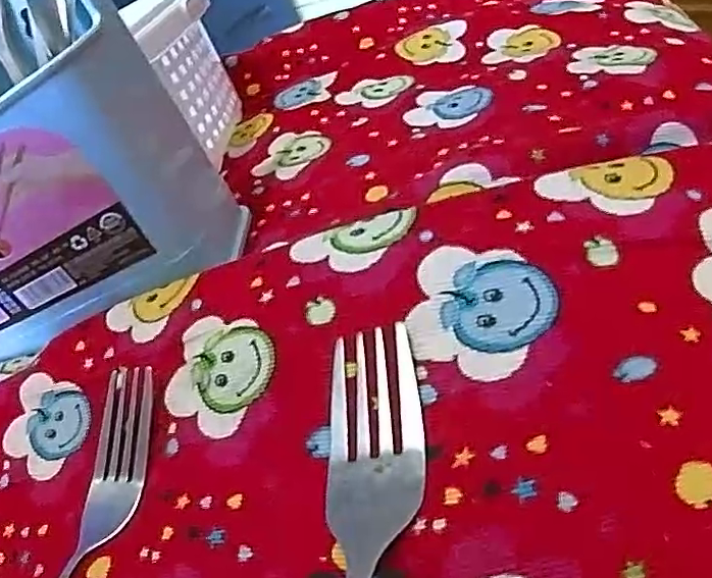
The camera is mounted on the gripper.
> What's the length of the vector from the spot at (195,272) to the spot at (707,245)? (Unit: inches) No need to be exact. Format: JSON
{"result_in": 7}
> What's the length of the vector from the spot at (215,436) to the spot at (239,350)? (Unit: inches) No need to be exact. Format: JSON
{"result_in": 1}
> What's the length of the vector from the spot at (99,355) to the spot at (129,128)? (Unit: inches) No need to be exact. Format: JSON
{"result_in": 3}
